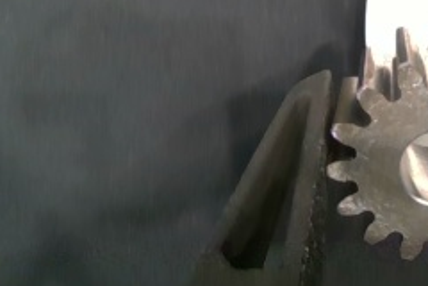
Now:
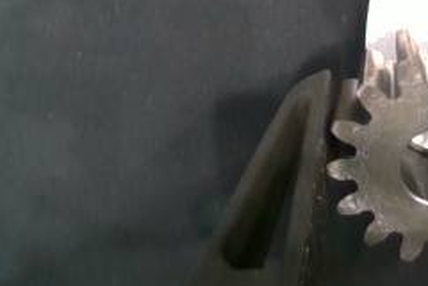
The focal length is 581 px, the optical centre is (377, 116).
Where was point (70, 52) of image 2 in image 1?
[93, 33]
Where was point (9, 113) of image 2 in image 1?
[35, 90]
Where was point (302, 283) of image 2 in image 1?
on the gripper
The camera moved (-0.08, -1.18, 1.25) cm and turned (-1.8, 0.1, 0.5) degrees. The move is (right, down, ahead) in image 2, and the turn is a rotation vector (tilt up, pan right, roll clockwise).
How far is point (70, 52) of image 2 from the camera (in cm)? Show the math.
In image 1: (93, 33)
Lens distortion: small
Corrected for the turn = (93, 33) rotated by (1.8, -0.1, -0.5) degrees = (90, 17)
Disparity in y = 17 − 52 = -35 px
Pixels from centre = 17 − 116 = -99 px
Depth = (focal length × move down − pixels from centre × move ahead) ÷ disparity = (581 × (-1.18) − (-99) × 1.25) ÷ (-35) = (-685.58 − (-123.75)) ÷ (-35) = -561.83 ÷ (-35) = 16.1 cm
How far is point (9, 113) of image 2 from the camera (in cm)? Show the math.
In image 1: (35, 90)
Lens distortion: small
Corrected for the turn = (35, 90) rotated by (1.8, -0.1, -0.5) degrees = (33, 75)
Disparity in y = 75 − 113 = -38 px
Pixels from centre = 75 − 116 = -41 px
Depth = (focal length × move down − pixels from centre × move ahead) ÷ disparity = (581 × (-1.18) − (-41) × 1.25) ÷ (-38) = (-685.58 − (-51.25)) ÷ (-38) = -634.33 ÷ (-38) = 16.7 cm
